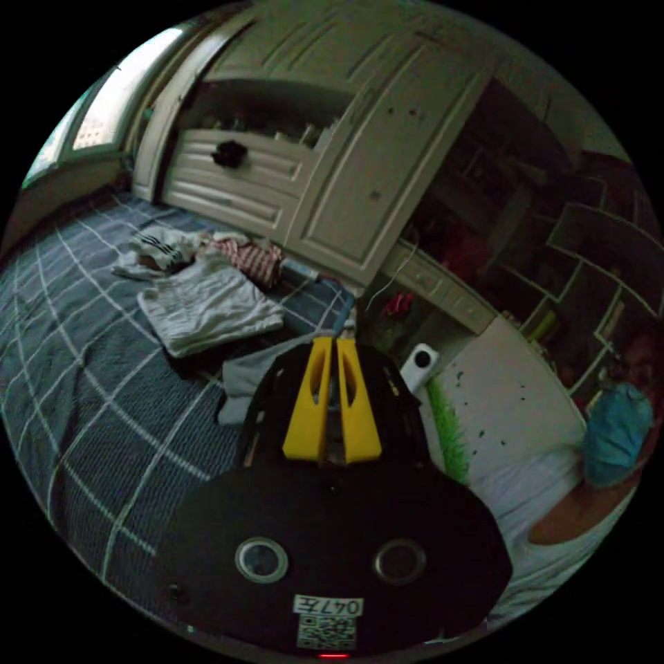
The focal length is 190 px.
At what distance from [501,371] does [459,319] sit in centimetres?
46.9

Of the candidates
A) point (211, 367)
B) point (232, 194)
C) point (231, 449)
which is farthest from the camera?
point (232, 194)

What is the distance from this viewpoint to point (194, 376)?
40.2 cm

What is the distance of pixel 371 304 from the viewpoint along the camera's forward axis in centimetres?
120.9

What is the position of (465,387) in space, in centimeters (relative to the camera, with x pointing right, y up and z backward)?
(98.0, -37.4, -123.6)

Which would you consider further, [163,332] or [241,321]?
[241,321]

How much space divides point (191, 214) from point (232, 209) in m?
0.358

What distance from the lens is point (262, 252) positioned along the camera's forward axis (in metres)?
0.773

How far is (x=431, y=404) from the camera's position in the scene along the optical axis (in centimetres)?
148.6

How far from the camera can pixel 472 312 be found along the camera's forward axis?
46.28 inches

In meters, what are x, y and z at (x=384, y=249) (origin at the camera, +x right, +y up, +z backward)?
(0.271, 0.480, -0.981)

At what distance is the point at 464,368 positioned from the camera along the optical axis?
1313 millimetres

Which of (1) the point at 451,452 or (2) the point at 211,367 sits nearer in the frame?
(2) the point at 211,367

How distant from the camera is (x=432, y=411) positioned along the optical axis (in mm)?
1440

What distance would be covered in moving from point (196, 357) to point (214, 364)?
0.055 meters

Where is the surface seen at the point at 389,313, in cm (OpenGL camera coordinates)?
(33.8, 14.8, -117.6)

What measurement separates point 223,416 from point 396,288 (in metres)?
1.102

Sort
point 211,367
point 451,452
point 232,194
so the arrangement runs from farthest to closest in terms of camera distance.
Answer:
1. point 451,452
2. point 232,194
3. point 211,367

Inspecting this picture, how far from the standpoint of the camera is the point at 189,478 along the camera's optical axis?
0.817 ft

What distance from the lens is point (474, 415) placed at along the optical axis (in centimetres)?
107.1

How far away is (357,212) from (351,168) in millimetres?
237

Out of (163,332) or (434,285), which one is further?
(434,285)

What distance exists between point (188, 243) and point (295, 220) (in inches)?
22.05
